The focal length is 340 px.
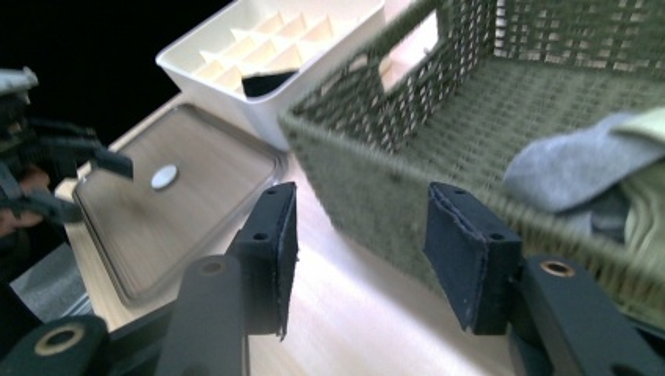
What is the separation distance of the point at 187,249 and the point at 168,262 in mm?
21

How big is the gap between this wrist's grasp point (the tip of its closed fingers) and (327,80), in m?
0.131

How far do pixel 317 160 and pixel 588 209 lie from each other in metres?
0.163

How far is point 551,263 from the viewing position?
0.222 ft

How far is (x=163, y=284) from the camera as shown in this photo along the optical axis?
304mm

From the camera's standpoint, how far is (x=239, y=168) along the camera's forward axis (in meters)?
0.381

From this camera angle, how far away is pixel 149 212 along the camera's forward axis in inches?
15.12

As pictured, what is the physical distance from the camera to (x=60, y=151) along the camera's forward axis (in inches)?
12.79

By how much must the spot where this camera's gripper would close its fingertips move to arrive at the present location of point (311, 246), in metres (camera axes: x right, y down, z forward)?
(-0.026, 0.043, 0.171)

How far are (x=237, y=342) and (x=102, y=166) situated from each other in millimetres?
363

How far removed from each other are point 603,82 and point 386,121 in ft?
0.628

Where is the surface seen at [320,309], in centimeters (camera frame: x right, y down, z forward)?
(-0.8, 8.9, 24.5)

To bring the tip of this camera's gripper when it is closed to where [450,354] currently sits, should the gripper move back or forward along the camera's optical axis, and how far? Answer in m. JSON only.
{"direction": "forward", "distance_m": 0.088}

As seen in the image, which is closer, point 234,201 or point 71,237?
point 234,201

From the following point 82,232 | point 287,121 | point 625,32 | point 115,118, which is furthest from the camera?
point 115,118

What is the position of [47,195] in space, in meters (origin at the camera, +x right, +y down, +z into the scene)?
(-0.231, 0.007, 0.274)

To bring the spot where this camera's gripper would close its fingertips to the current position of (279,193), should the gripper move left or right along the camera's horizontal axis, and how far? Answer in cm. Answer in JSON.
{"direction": "left", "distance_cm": 2.3}

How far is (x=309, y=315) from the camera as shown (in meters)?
0.245

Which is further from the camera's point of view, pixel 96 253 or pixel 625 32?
pixel 96 253

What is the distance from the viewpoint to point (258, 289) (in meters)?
0.072

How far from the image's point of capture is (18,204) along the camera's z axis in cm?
27.1

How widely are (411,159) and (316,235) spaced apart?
4.24 inches

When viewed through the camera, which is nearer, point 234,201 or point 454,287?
point 454,287

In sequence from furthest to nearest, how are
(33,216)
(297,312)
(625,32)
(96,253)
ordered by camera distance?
1. (96,253)
2. (33,216)
3. (625,32)
4. (297,312)

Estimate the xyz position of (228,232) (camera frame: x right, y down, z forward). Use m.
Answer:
(-0.098, 0.044, 0.322)

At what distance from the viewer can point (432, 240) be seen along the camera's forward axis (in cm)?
9.6

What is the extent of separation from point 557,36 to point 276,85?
26.4 cm
